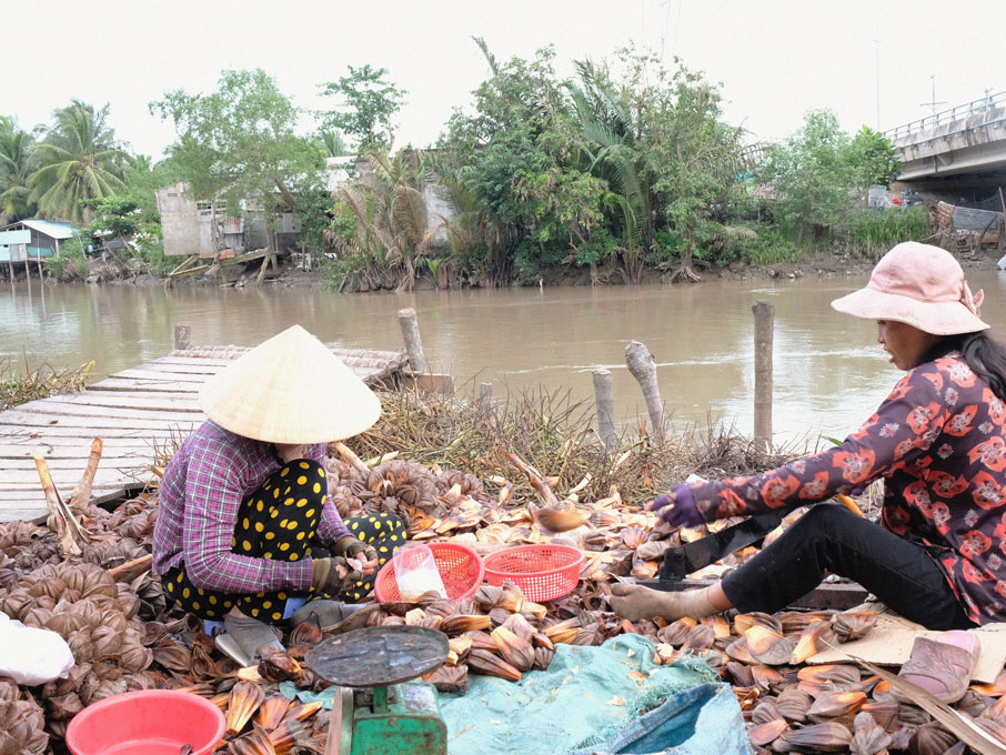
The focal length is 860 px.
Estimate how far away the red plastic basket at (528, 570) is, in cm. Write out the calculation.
Endpoints: (483, 562), (584, 562)
Physical size ≈ 29.1 cm
Size in pixels = 584 − 483 = 101 px
Depth = focal length × physical size / size in pixels = 860 × 29.1 / 101 = 247.8 cm
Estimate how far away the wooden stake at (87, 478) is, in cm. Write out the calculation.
Endpoints: (102, 442), (73, 513)
Physical size ≈ 26.5 cm
Size in pixels = √((102 − 73)² + (513 − 442)²) = 77 px
Depth = focal length × physical size / size in pixels = 860 × 26.5 / 77 = 296.0 cm
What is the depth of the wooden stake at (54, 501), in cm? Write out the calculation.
Endpoints: (32, 453), (79, 556)
Physical size ≈ 36.1 cm
Size in pixels = √((79 − 32)² + (556 − 453)²) = 113 px
Depth = focal length × physical size / size in pixels = 860 × 36.1 / 113 = 274.7 cm
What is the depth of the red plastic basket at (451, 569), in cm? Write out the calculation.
Endpoints: (377, 574), (484, 572)
Physical size ≈ 31.6 cm
Size in pixels = √((484 − 377)² + (574 − 572)²) = 107 px
Depth = focal length × physical size / size in pixels = 860 × 31.6 / 107 = 254.0 cm
